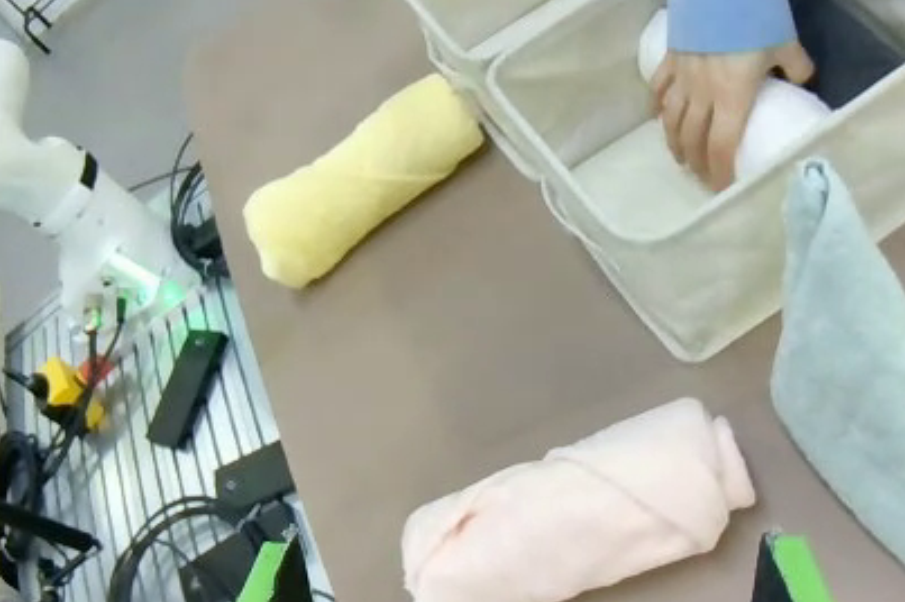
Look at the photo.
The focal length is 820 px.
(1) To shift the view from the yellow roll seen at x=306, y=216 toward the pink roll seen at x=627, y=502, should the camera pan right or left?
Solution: Right
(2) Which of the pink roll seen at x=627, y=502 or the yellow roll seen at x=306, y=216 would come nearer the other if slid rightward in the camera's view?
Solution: The yellow roll
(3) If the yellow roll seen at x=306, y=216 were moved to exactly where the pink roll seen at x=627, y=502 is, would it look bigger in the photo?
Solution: Yes
